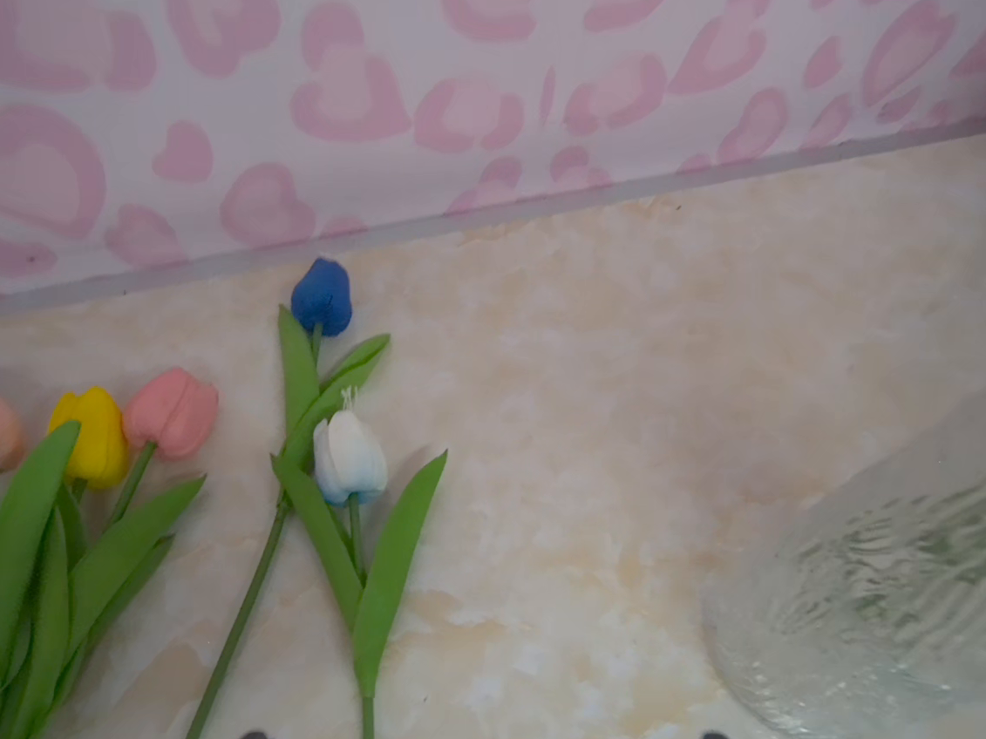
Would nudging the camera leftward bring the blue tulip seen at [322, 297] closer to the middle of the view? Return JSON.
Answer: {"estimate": "yes"}
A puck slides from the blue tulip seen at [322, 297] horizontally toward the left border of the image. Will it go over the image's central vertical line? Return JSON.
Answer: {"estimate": "no"}
